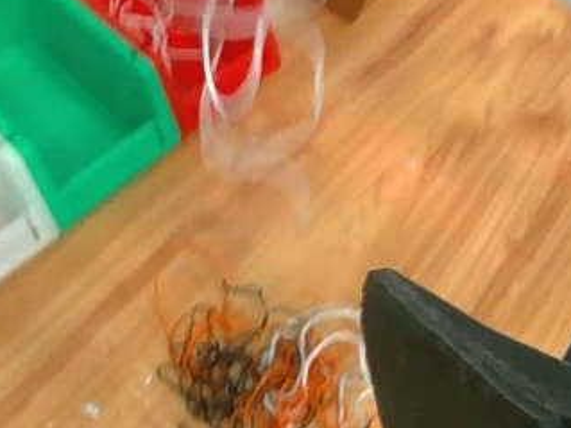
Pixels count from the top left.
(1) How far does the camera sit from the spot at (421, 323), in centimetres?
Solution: Roughly 12.3cm.
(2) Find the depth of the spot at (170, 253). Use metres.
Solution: The camera is 0.565m from the spot at (170, 253).
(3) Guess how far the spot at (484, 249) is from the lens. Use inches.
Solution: I'd estimate 25.3in.
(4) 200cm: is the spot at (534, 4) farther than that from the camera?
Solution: No
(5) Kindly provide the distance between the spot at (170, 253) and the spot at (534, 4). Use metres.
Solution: It's about 0.475m.
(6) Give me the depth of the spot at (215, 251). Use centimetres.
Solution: Its depth is about 57.6cm.
